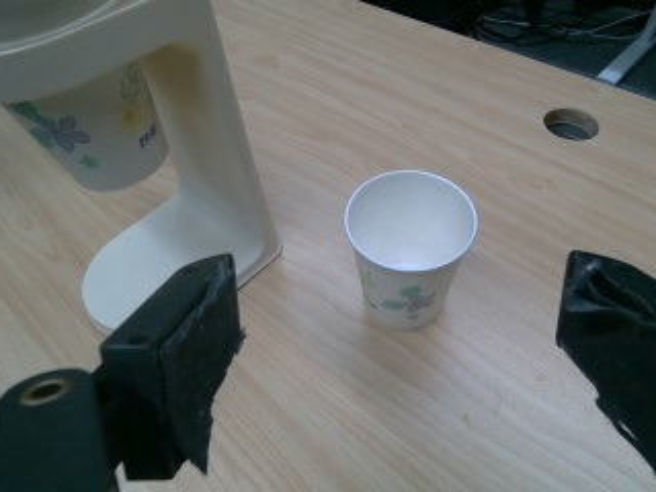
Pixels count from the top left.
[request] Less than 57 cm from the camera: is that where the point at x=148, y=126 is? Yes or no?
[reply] Yes.
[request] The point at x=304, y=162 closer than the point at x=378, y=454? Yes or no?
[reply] No.
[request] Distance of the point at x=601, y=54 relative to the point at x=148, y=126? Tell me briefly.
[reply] Estimated: 190 cm.
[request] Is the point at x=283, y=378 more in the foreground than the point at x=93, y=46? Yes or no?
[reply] No.
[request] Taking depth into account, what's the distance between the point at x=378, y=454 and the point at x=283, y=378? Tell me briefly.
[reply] ~7 cm
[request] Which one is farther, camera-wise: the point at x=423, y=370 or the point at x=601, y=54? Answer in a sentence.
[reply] I'd go with the point at x=601, y=54.
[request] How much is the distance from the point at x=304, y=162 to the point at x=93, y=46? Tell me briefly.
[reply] Looks like 23 cm.
